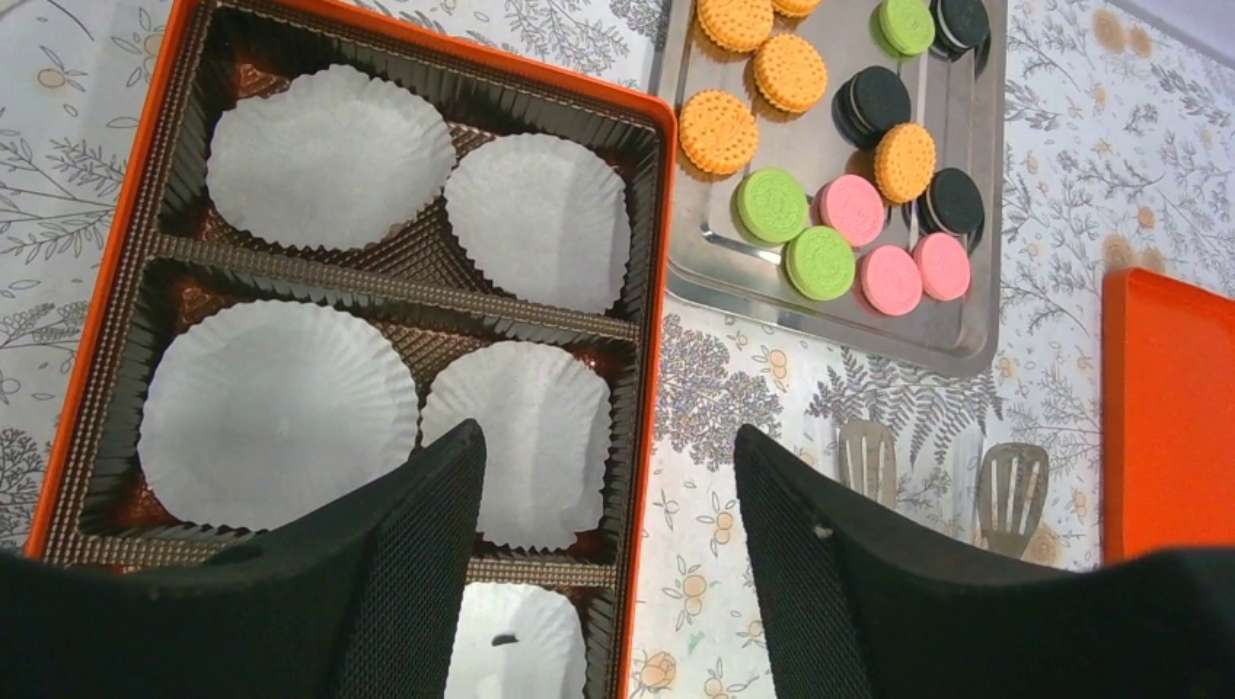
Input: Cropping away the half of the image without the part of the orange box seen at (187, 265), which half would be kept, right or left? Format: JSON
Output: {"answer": "left"}
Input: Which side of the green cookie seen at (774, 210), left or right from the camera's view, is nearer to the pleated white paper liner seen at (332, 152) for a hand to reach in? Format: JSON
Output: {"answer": "left"}
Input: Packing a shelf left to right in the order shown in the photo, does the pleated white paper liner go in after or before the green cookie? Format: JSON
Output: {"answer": "before"}
